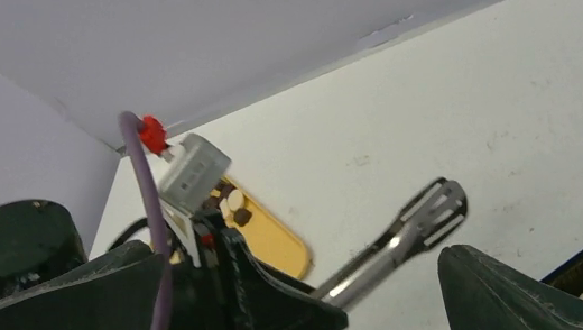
nearest to cam (pixel [326, 250]|pixel [287, 90]): Pixel [326, 250].
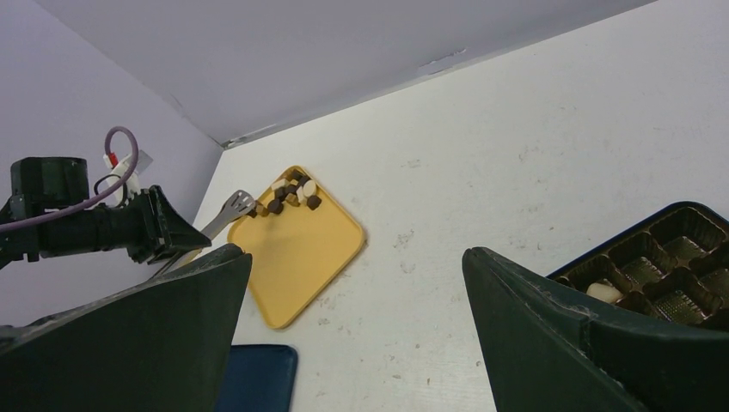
nearest to cam (pixel [468, 140]|pixel [53, 245]): Pixel [53, 245].
